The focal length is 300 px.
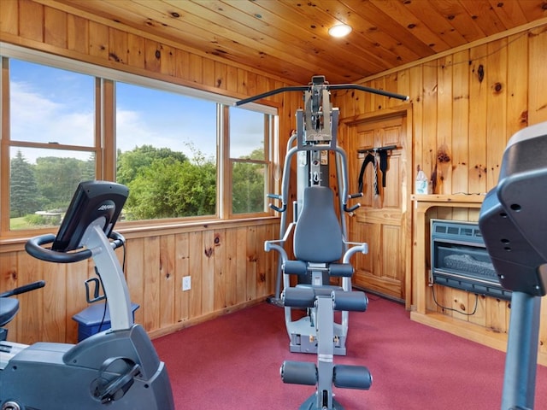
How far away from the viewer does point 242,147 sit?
10.2 ft

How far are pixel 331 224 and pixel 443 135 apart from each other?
57.9 inches

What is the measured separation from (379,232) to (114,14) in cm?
315

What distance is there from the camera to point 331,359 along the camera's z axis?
1439mm

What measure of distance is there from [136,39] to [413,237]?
300cm

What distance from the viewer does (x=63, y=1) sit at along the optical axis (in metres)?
1.89

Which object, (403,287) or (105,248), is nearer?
(105,248)

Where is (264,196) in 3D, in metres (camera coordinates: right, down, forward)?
(-0.10, -0.10, 3.32)

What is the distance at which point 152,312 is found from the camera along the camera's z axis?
7.89 feet

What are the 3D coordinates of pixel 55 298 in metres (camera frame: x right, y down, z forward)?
(-1.43, 0.62, 1.96)

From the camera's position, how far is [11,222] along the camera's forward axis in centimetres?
186

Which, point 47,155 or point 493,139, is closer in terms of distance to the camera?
point 47,155

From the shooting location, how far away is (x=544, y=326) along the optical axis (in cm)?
205

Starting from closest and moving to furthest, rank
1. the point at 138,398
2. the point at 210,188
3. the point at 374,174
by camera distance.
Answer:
the point at 138,398, the point at 210,188, the point at 374,174

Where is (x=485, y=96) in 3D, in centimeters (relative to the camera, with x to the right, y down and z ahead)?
(175, -89, 246)

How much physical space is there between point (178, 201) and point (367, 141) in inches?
88.9

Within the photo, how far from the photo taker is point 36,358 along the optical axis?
48.9 inches

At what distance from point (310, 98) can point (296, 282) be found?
6.63ft

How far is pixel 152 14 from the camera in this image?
208 cm

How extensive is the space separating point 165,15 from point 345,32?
1349 mm

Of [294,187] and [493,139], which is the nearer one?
[493,139]

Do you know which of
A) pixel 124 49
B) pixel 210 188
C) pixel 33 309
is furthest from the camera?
pixel 210 188

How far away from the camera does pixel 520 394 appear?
514 millimetres
